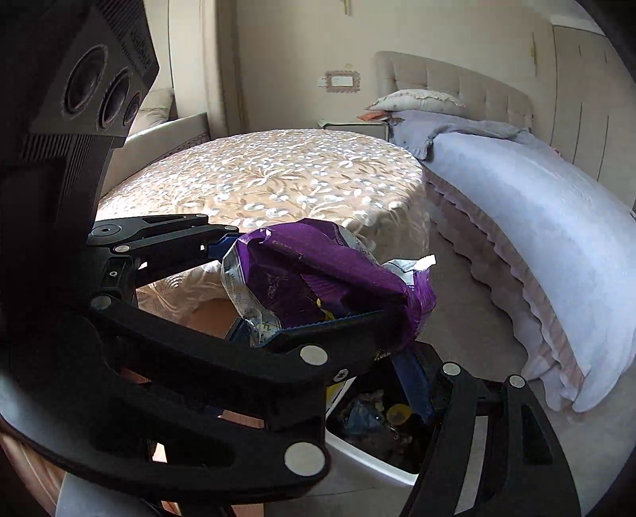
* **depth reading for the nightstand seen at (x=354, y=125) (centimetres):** 150.5
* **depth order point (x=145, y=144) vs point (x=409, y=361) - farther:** point (x=145, y=144)
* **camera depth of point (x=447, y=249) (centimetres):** 105.3
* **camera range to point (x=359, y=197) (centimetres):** 27.4
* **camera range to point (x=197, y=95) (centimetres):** 115.2
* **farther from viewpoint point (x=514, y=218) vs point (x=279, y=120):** point (x=279, y=120)
